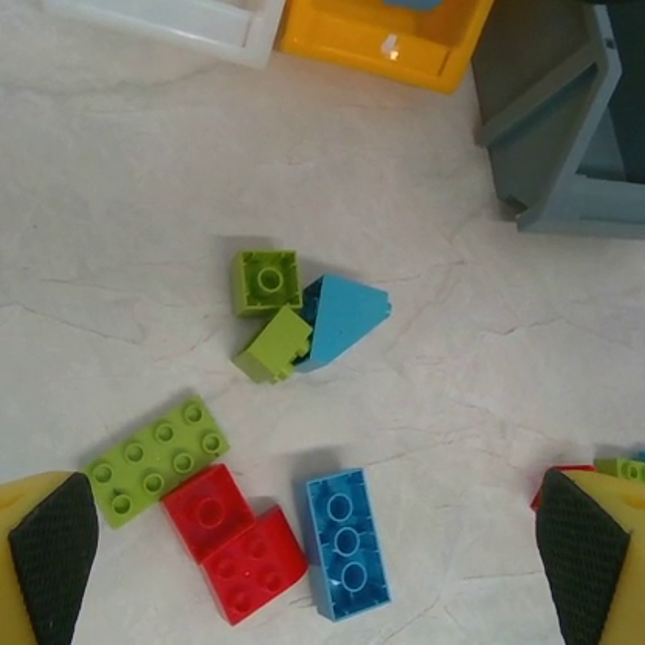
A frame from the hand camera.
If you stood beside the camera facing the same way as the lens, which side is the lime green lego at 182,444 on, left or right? left
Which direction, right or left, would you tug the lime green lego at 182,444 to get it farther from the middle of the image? left
